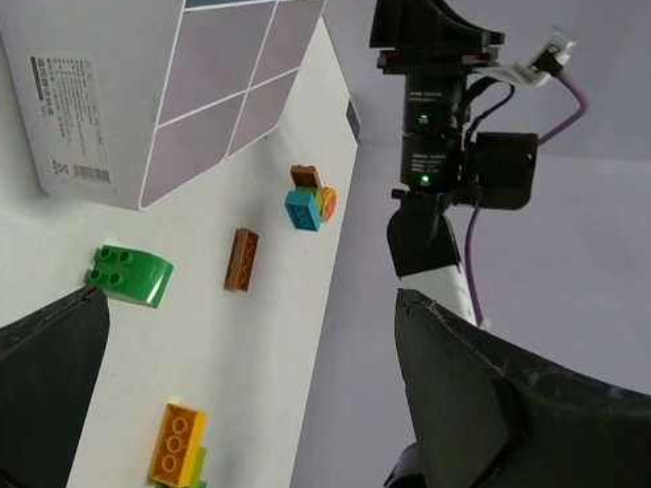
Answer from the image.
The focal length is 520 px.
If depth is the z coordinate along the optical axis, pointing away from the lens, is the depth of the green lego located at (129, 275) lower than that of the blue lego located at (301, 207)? yes
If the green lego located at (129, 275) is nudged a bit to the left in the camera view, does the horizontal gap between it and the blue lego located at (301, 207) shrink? no
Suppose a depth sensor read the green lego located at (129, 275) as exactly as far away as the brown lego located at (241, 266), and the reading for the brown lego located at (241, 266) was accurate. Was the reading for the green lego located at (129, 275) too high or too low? too high
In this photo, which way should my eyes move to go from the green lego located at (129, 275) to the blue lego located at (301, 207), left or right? right
